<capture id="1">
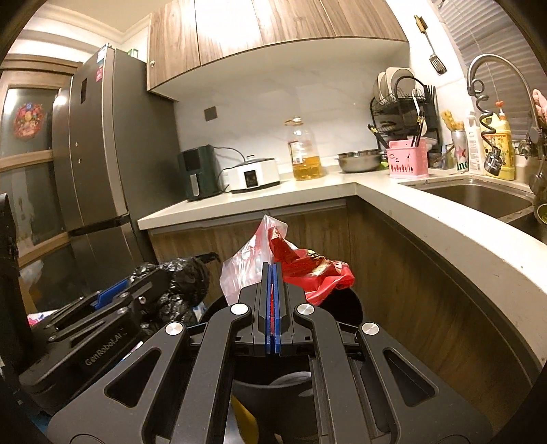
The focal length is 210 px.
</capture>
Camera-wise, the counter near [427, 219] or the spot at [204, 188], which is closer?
the counter near [427, 219]
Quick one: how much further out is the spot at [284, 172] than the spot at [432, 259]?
about 99.8 centimeters
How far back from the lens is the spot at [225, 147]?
about 127.9 centimeters
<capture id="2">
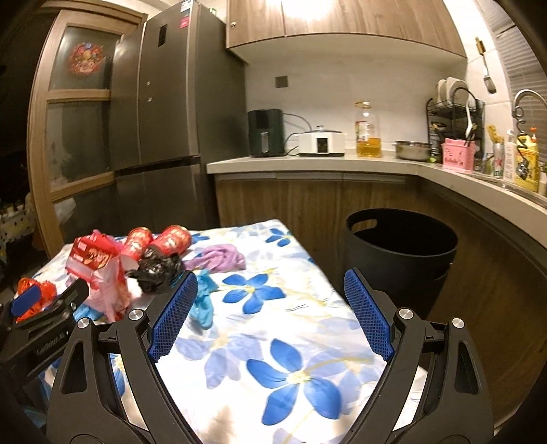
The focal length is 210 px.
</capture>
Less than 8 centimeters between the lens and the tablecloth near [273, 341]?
no
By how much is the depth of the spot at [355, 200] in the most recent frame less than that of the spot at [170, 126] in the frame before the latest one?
35.1 centimeters
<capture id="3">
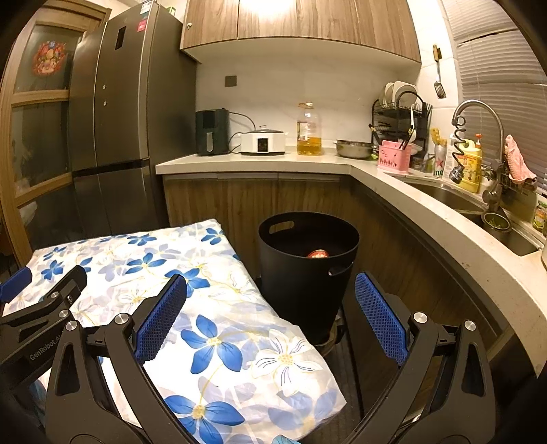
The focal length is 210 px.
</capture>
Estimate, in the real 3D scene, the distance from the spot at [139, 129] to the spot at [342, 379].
about 142.1 centimeters
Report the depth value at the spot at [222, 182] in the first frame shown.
about 127.4 centimeters
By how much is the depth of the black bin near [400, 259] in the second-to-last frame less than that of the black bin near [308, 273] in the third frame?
12.6 centimeters
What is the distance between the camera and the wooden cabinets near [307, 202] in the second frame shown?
about 91.1 centimeters
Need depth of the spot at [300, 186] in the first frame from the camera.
about 83.3 centimeters
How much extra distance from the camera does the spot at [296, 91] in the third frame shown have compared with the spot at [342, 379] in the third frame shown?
about 64.6 centimeters
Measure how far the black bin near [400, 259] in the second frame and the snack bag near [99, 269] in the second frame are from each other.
about 37.7 centimeters
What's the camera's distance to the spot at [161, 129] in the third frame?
about 96.2 centimeters
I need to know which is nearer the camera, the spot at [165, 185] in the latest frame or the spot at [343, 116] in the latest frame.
the spot at [165, 185] in the latest frame
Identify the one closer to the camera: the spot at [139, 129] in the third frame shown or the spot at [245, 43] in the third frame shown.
the spot at [139, 129] in the third frame shown
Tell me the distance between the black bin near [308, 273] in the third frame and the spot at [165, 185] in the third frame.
about 94.4 centimeters
